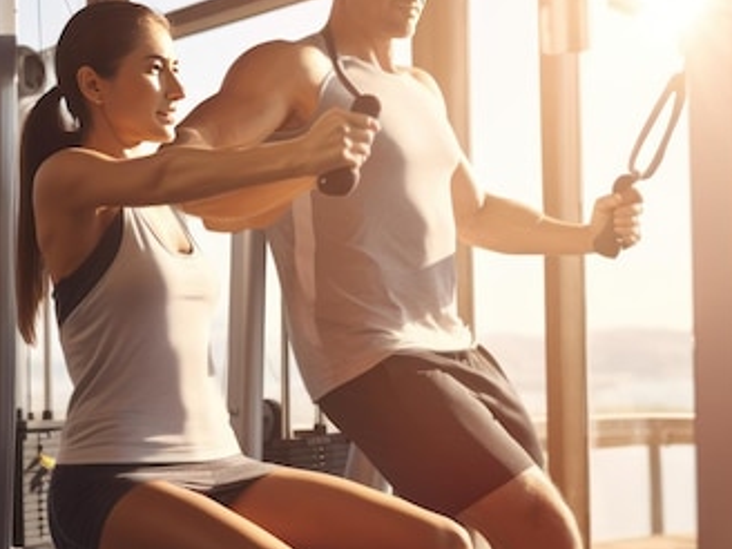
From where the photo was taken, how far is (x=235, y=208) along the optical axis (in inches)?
78.0

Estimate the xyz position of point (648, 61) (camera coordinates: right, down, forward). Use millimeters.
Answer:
(621, -469, 3339)

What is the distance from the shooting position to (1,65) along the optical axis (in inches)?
114

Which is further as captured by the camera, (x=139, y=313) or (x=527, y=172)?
(x=527, y=172)

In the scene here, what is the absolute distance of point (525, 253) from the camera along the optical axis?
7.51ft

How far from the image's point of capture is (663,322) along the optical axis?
3.49m

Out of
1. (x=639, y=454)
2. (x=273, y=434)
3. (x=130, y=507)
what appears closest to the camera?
(x=130, y=507)

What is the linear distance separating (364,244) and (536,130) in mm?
1681

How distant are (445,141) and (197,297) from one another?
405 millimetres

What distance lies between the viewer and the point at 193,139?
189cm

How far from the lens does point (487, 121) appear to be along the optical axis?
12.4ft

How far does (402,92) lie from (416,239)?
218 millimetres

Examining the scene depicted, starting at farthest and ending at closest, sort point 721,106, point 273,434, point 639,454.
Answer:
point 639,454, point 273,434, point 721,106

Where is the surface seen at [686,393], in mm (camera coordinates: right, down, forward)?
(742, 277, 3517)

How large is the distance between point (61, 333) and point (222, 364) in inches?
82.2

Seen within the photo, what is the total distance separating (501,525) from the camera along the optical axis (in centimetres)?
187

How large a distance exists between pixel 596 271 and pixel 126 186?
6.01ft

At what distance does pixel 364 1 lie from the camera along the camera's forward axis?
82.6 inches

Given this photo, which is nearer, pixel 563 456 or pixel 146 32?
pixel 146 32

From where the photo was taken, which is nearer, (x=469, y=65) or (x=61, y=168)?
(x=61, y=168)

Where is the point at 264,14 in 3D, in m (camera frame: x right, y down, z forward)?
(-0.29, -0.74, 4.38)

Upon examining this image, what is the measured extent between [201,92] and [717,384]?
12.1 feet

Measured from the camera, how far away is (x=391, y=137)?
203 cm
